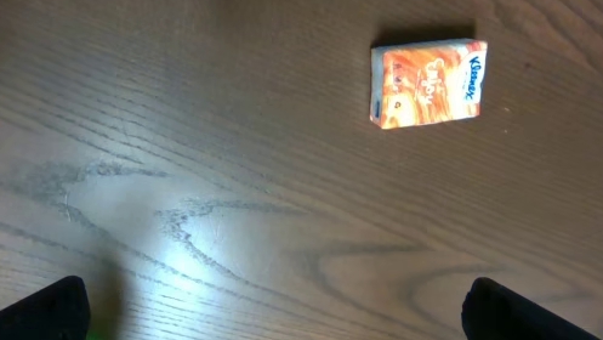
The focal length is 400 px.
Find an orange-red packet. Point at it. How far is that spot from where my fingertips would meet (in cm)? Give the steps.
Where the fingertips would meet: pixel (270, 299), depth ≈ 9.5 cm
Orange-red packet: pixel (430, 73), depth ≈ 25.7 cm
Ahead = object depth - fingertip depth = 25.7 - 9.5 = 16.2 cm
Right of the fingertips ≈ 10.3 cm
Down from the fingertips ≈ -9.0 cm
Distance = √(ahead² + right² + down²) = √(16.2² + 10.3² + (-9.0)²) = 21.2 cm
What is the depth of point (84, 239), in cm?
28.5
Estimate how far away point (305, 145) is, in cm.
28.9
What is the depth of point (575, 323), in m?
0.389
